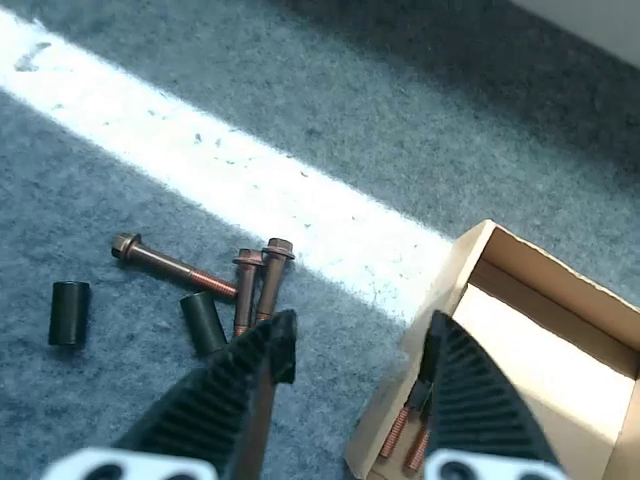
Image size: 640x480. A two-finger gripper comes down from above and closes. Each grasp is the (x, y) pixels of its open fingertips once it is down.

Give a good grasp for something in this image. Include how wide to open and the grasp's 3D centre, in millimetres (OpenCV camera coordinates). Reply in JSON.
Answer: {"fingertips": [[37, 314], [108, 314]], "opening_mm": 38, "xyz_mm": [-145, 41, 255]}

